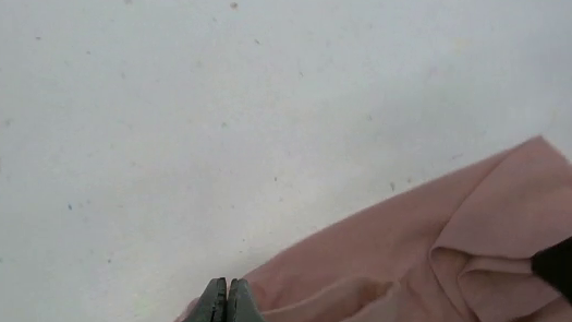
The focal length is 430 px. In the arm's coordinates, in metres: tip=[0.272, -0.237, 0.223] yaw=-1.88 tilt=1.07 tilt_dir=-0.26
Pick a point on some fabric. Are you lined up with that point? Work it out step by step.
Fabric: pixel (417, 287)
Where the gripper would land if it went straight down: (264, 300)
Gap right in the picture: about 0.126 m
Gap up in the picture: about 0.010 m
Picture right, in the arm's axes = (cos(yaw), sin(yaw)) = (cos(-1.88), sin(-1.88)) = (-0.304, -0.953)
Picture up, in the arm's axes = (-sin(yaw), cos(yaw)) = (0.953, -0.304)
Move = gap right * picture right + gap up * picture up = 0.126 * (-0.304, -0.953) + 0.010 * (0.953, -0.304) = (-0.029, -0.123) m
Target = tip + move = (0.272, -0.237) + (-0.029, -0.123) = (0.243, -0.360) m
Distance to move = sqrt((-0.029)^2 + (-0.123)^2) = 0.126 m
Lined up (within 0.02 m)? 0.126 >= 0.02, so no
